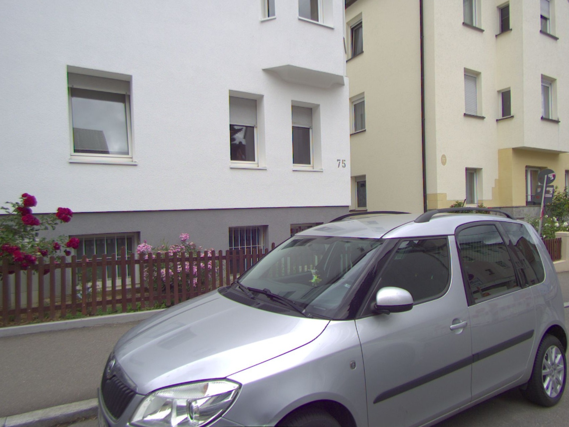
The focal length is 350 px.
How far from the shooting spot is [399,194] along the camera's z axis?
44.4ft

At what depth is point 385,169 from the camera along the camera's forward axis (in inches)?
555

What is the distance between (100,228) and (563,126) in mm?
18183

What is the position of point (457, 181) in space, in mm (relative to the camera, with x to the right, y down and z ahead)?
(6264, -1124, 13062)

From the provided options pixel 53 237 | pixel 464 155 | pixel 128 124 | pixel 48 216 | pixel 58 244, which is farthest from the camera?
pixel 464 155

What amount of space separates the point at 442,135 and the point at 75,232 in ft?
38.5

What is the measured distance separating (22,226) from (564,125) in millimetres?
19227

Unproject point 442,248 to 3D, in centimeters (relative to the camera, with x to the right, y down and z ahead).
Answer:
(111, 24, 253)

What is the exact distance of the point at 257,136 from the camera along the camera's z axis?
805 centimetres

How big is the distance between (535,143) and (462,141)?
3.31 m

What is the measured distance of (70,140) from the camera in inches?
250

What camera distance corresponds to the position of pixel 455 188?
510 inches

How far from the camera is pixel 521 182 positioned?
1509 centimetres

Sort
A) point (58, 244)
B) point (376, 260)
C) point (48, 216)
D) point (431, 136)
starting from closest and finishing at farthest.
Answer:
point (376, 260) → point (48, 216) → point (58, 244) → point (431, 136)

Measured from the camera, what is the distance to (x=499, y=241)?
3066 millimetres

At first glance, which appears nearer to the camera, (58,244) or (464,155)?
(58,244)

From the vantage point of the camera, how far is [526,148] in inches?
580

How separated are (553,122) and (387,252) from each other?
1684cm

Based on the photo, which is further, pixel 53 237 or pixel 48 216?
pixel 53 237

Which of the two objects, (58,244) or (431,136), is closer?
(58,244)

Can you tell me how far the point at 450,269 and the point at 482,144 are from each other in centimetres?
1327

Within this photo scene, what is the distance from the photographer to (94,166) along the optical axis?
20.0ft

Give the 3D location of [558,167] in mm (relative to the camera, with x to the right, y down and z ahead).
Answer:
(12123, -1964, 16206)
